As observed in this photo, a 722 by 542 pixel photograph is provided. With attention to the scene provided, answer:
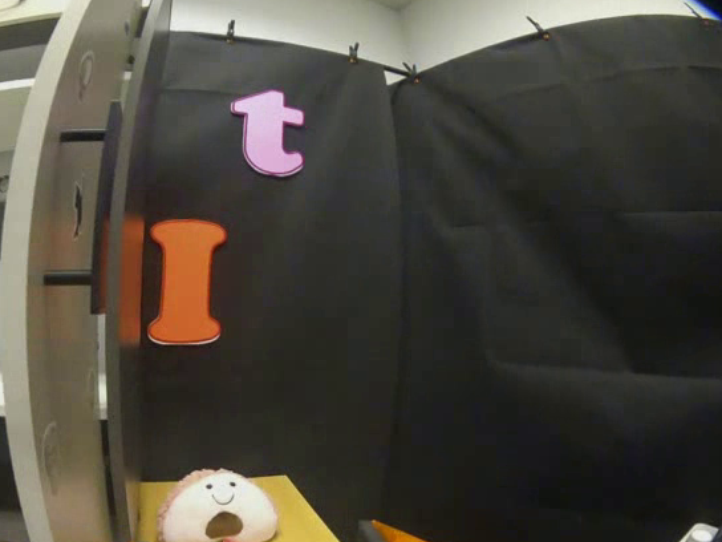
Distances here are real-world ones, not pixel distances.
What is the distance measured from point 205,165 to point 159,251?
0.799ft

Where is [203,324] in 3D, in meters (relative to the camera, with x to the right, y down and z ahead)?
(-0.311, 0.117, 0.750)

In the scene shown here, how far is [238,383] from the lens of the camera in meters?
0.772

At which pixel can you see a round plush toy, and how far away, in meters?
(218, 512), 0.462 meters

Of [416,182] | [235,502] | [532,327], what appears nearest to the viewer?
[235,502]

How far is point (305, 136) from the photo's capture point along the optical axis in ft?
3.037

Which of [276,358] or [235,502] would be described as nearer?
[235,502]

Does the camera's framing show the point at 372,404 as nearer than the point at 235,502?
No

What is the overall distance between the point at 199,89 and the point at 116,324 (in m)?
0.779

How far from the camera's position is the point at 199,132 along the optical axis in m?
0.803

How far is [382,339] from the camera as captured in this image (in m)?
0.926

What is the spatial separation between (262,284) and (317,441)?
0.421 m

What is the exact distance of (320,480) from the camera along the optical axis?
0.831 metres

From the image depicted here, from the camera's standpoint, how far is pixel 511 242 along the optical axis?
77.6cm

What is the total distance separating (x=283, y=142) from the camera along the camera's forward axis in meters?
0.895

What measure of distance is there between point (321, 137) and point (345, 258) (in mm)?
354

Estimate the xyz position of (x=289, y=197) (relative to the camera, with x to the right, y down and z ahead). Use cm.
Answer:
(-14.5, -19.1, 87.8)

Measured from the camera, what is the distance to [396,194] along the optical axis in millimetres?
992
